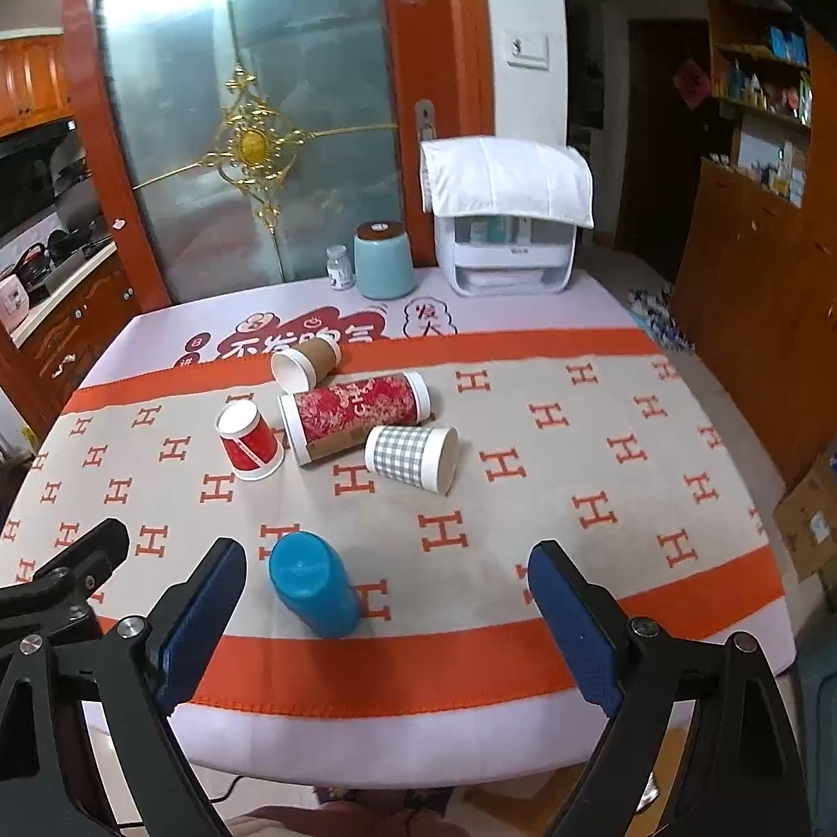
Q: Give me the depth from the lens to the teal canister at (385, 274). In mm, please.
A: 703 millimetres
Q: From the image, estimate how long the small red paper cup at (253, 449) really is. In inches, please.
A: 4.0 inches
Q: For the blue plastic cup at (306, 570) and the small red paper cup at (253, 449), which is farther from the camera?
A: the small red paper cup
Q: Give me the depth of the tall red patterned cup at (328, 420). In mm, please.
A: 439 millimetres
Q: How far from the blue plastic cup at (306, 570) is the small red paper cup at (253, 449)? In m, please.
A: 0.209 metres
